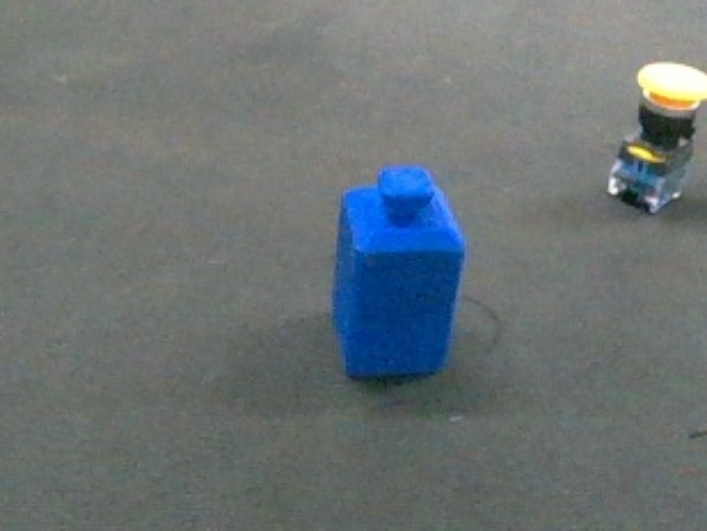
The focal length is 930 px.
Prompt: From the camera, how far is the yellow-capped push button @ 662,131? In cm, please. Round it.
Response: 53 cm

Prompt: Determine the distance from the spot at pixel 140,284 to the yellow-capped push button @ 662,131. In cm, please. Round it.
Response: 30 cm

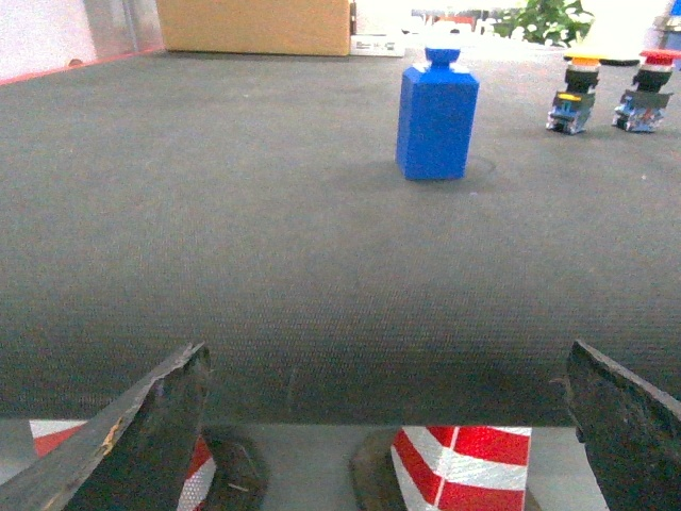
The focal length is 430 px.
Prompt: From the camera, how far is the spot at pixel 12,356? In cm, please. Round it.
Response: 19 cm

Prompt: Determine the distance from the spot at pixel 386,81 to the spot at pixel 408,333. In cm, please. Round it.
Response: 65 cm

